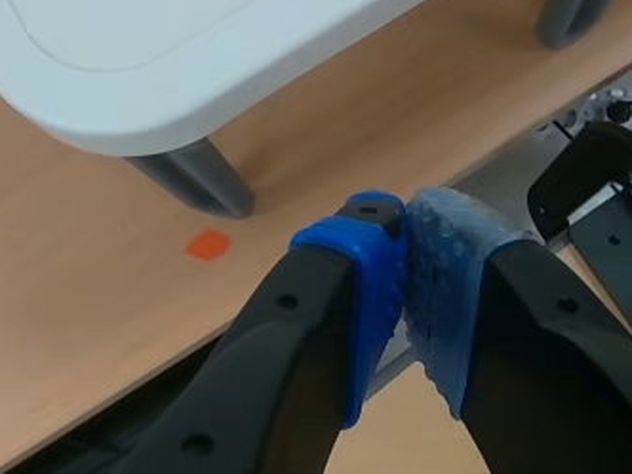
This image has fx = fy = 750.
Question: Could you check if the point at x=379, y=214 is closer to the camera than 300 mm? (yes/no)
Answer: Yes.

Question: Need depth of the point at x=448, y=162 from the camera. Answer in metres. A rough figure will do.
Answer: ~0.47 m.

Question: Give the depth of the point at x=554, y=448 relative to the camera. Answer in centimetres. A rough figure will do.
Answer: ~9 cm.

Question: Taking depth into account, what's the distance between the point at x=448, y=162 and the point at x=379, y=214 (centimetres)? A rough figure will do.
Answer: ~35 cm.

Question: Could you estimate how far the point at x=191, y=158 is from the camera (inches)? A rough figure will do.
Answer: ~14 in.

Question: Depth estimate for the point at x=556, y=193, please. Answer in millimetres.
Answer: ~519 mm.

